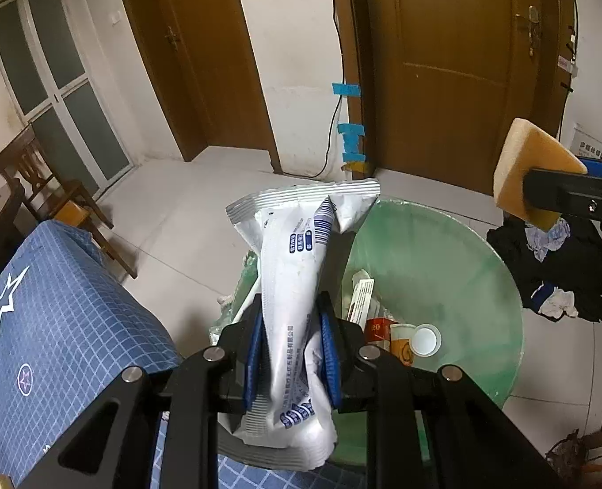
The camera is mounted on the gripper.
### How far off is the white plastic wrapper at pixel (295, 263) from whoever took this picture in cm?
About 11.3 centimeters

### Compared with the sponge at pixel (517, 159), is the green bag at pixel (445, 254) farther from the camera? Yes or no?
Yes

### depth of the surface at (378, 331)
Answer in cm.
About 28.8 centimeters

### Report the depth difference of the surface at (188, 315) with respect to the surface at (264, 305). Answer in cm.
About 96.2 centimeters

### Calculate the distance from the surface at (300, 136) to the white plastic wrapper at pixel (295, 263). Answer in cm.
About 132.8 centimeters

